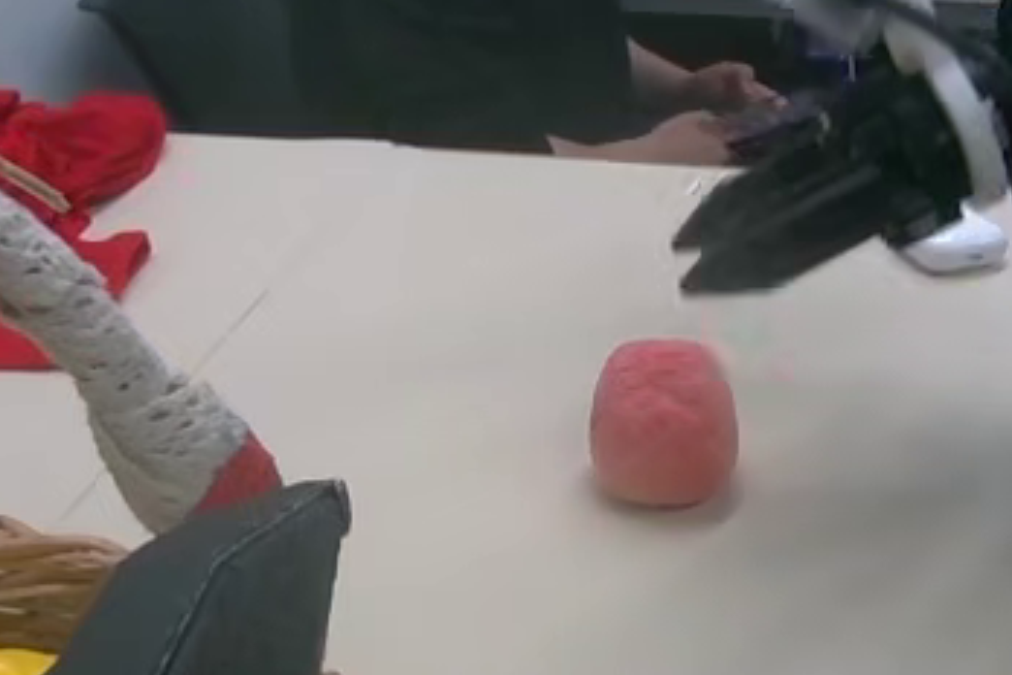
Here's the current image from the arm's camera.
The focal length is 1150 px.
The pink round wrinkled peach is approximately 5.3 centimetres in width.
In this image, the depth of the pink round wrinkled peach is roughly 41.7 centimetres.
